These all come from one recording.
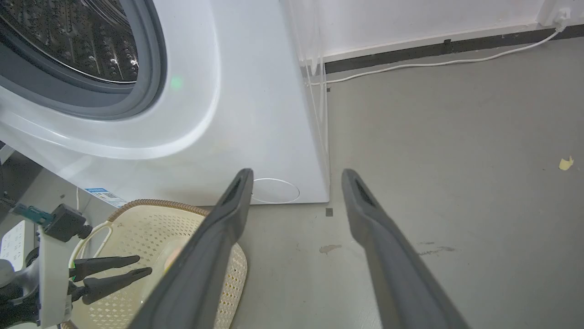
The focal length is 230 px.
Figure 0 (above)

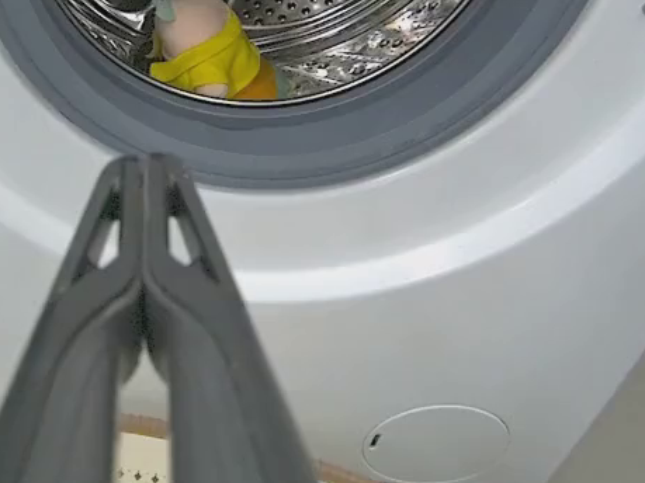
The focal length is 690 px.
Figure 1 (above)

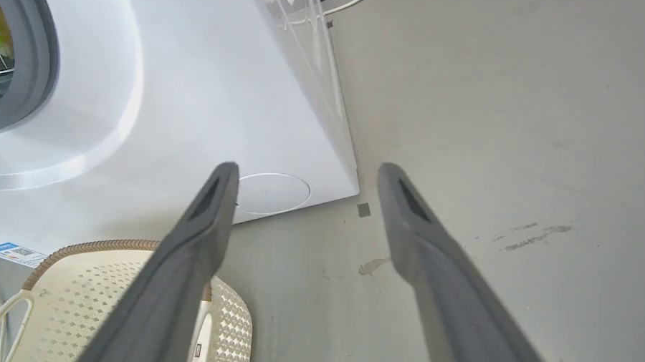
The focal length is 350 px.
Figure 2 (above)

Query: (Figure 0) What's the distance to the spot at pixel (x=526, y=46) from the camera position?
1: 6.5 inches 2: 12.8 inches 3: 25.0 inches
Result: 3
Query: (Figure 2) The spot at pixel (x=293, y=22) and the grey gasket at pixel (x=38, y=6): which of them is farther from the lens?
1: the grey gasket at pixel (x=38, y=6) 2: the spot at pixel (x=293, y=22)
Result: 2
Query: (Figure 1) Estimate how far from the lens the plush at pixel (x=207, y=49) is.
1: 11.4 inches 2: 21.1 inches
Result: 2
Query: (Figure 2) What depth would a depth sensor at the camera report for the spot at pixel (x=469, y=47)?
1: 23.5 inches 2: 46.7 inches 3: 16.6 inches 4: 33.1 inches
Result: 1
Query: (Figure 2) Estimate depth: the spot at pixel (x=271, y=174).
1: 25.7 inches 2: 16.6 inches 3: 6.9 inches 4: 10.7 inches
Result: 2
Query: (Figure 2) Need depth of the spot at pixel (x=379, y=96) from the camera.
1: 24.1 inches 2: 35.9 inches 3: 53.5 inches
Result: 1
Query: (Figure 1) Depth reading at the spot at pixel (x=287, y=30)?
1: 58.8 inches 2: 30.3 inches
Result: 2
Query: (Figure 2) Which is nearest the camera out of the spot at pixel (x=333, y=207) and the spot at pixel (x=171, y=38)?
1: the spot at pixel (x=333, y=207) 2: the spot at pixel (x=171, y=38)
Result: 2
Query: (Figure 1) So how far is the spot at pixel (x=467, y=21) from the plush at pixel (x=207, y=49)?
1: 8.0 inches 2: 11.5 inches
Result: 1
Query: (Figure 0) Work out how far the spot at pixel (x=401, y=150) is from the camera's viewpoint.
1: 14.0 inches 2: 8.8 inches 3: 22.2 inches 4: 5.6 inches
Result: 3
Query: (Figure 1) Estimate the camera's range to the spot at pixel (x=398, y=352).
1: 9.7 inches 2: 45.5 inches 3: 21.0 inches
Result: 3
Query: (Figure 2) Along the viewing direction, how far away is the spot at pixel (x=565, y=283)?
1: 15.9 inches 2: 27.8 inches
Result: 1
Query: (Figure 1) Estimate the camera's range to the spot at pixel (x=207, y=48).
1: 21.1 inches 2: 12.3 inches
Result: 1
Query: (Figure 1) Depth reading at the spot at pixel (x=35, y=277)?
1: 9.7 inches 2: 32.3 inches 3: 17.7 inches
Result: 3
